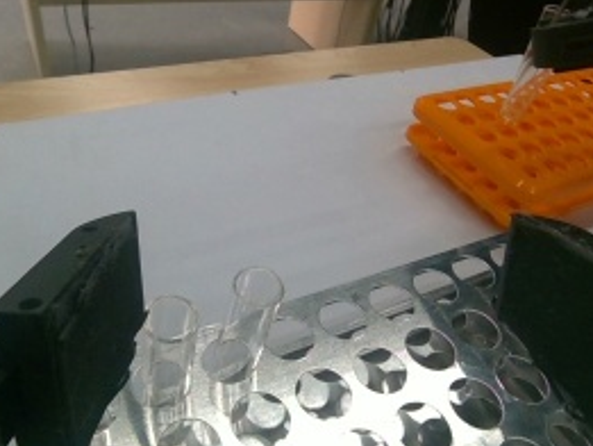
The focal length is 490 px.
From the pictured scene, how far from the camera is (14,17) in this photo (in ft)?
6.73

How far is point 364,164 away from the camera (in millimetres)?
398

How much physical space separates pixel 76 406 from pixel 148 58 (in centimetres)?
207.6

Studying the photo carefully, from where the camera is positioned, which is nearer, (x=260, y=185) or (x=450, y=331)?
(x=450, y=331)

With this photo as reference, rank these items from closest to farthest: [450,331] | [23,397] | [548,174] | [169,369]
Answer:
[23,397] < [169,369] < [450,331] < [548,174]

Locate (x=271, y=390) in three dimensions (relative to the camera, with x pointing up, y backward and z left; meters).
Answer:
(-0.054, -0.159, 0.008)

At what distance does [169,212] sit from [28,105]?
20.1cm

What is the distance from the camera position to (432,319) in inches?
7.61

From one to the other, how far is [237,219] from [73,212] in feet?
0.34

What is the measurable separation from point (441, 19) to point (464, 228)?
135.4 centimetres

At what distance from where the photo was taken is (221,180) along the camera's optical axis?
35.2 cm

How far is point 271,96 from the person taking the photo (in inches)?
17.87

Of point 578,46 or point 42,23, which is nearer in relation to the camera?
point 578,46

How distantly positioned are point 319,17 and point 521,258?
2.14m

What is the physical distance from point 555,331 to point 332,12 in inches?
79.57

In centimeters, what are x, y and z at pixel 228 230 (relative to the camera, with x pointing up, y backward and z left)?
(-0.5, -31.6, 4.4)

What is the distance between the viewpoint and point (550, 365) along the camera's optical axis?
93 millimetres

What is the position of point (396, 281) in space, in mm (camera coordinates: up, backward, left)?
(-24, -206, -41)

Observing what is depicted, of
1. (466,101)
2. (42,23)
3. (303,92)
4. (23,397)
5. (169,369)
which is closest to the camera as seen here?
(23,397)

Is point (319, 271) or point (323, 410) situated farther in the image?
point (319, 271)

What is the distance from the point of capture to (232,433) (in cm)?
14.6

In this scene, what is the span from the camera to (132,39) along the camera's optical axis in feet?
6.70

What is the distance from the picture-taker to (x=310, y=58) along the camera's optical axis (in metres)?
0.58
